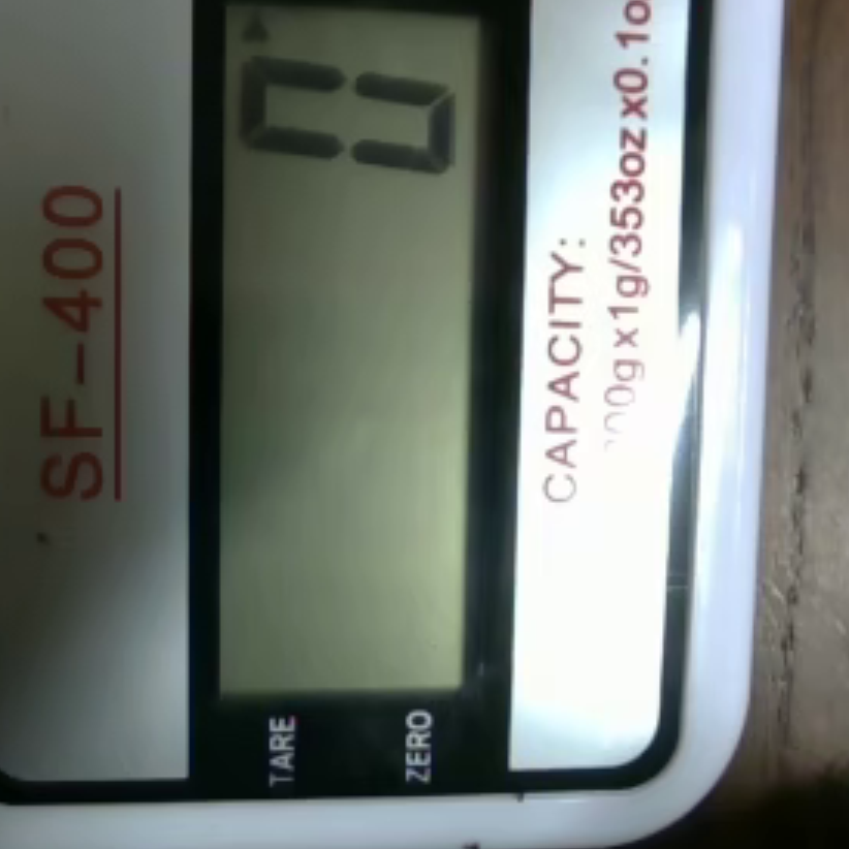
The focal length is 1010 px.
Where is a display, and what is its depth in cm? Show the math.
Position in the image: (354, 82)
Edges: (220, 349), (468, 354)
Apparent size = √((468 - 220)² + (354 - 349)²) = 248 px
Real size ≈ 1.9 cm
Depth = focal length · real size / apparent size = 1010 · 1.9 / 248 = 7.7 cm
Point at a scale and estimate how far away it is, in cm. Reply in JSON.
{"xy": [91, 339], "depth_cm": 7.4}
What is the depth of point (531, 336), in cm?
7.8
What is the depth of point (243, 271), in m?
0.075
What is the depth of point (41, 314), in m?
0.073
